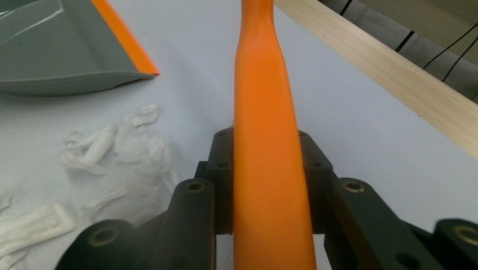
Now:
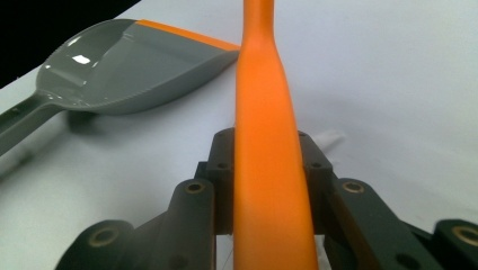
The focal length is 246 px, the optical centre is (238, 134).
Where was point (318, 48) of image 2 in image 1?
[220, 108]
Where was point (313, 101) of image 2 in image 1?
[170, 168]
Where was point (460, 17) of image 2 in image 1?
[358, 140]
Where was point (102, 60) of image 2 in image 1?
[16, 9]
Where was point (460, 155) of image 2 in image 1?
out of view
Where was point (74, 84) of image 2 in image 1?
out of view
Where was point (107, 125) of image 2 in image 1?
out of view
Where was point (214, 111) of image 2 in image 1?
[76, 131]
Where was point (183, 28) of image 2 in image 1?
[123, 16]
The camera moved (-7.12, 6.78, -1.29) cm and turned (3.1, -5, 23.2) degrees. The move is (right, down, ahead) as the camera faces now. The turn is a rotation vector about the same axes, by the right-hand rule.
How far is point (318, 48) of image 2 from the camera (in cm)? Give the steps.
In image 1: (220, 108)
Lens distortion: small
With the camera's turn undone = (220, 108) rotated by (-3.1, 5, -23.2) degrees = (235, 126)
Shift in x = 235 - 318 = -83 px
Pixels from centre = 235 - 238 = -3 px
Depth = (focal length * move right - pixels from centre * move ahead) / shift = (246 * (-7.12) - (-3) * (-1.29)) / (-83) = (-1751.52 - 3.87) / (-83) = -1755.39 / (-83) = 21.1 cm
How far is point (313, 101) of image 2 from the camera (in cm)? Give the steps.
In image 1: (170, 168)
Lens distortion: small
With the camera's turn undone = (170, 168) rotated by (-3.1, 5, -23.2) degrees = (213, 200)
Shift in x = 213 - 313 = -100 px
Pixels from centre = 213 - 238 = -25 px
Depth = (focal length * move right - pixels from centre * move ahead) / shift = (246 * (-7.12) - (-25) * (-1.29)) / (-100) = (-1751.52 - 32.25) / (-100) = -1783.77 / (-100) = 17.8 cm
